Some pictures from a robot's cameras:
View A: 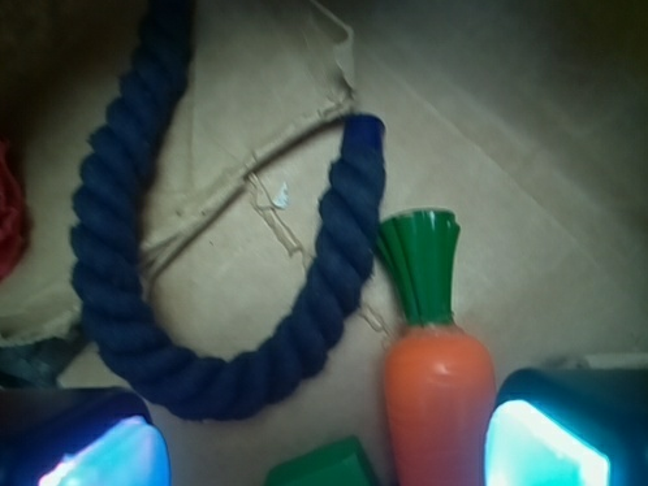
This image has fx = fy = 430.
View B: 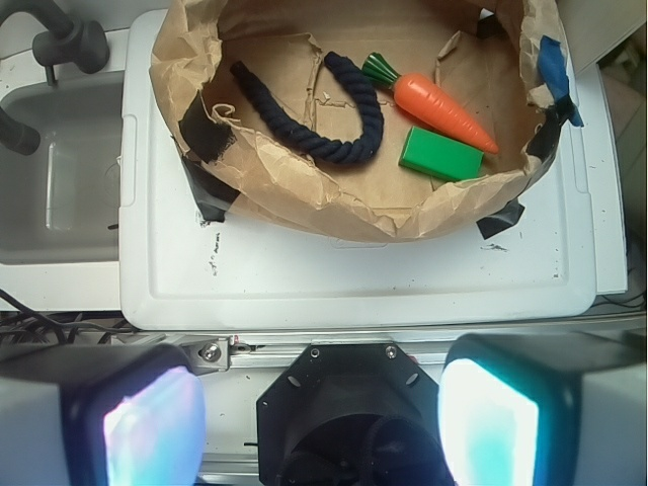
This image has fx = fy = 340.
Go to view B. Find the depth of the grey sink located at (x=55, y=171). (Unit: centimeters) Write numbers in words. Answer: Thirty-five centimetres.
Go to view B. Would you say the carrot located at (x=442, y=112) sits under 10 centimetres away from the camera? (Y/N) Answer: N.
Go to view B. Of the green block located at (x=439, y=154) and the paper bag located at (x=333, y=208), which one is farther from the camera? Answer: The green block.
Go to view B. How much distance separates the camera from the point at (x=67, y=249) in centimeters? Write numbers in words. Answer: Thirty-two centimetres.
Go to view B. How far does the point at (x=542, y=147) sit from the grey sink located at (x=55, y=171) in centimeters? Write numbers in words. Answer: Forty-four centimetres.
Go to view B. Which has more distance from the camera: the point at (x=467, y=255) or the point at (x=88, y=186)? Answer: The point at (x=88, y=186).
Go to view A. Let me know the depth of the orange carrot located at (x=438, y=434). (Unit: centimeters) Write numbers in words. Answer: Eleven centimetres.
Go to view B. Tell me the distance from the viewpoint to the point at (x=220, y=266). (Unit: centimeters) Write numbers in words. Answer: Twenty-eight centimetres.
